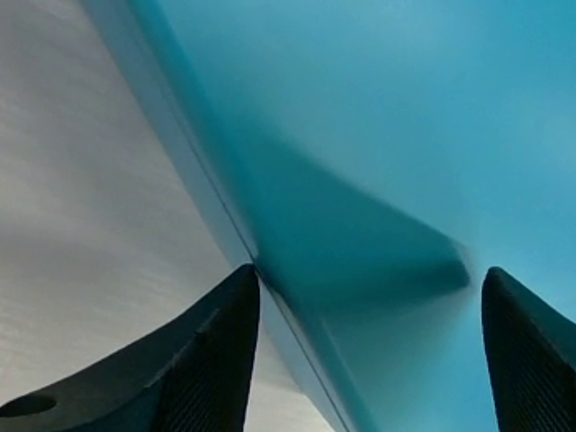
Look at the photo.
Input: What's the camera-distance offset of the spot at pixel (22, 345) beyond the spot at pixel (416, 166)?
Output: 5.3 cm
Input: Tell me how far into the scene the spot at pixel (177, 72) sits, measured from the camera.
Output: 11.1 cm
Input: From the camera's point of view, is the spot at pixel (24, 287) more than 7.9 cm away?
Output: yep
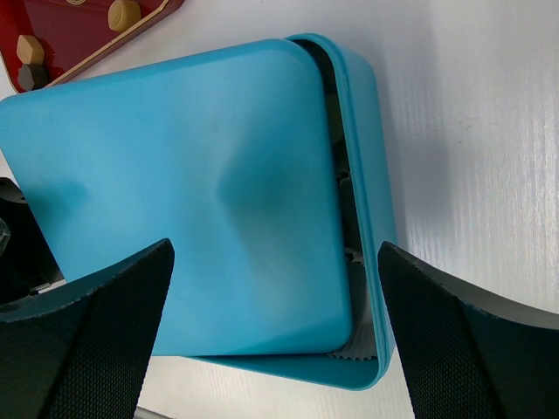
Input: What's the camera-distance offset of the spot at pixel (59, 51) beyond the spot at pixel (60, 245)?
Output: 10.8 cm
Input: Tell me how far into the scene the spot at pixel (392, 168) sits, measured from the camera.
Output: 20.2 cm
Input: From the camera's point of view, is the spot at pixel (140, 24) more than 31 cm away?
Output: nope
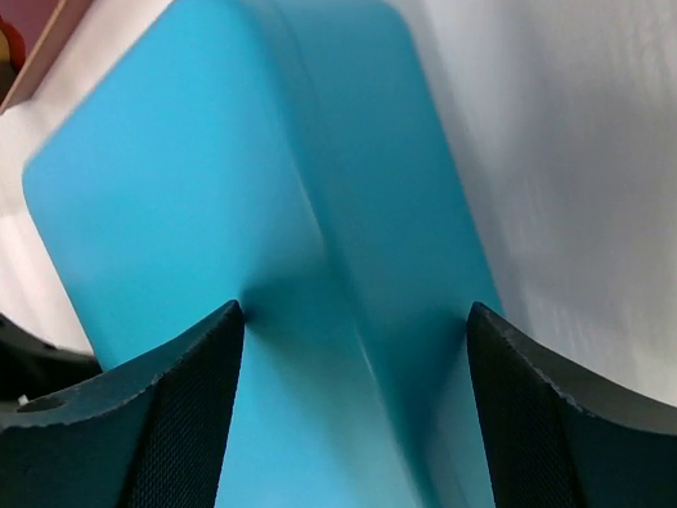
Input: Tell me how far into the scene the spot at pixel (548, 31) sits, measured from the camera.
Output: 12.9 cm
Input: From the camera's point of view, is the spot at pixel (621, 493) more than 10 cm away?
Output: nope
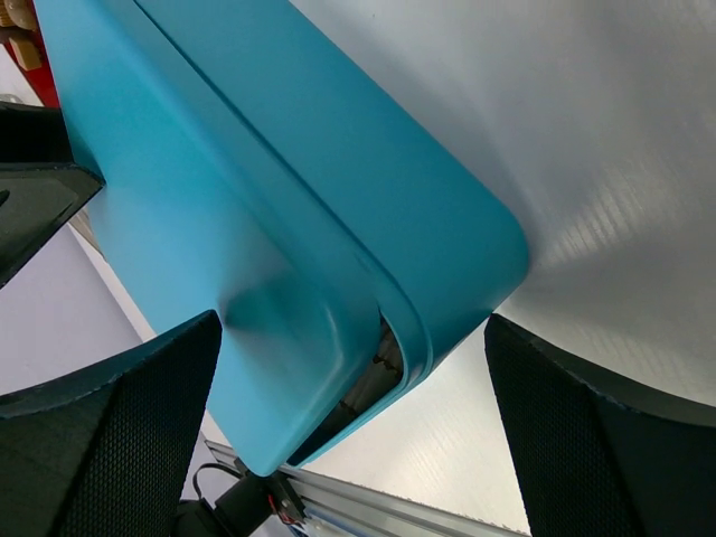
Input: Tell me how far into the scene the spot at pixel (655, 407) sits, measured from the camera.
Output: 7.1 cm
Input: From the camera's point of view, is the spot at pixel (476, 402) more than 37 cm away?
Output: nope
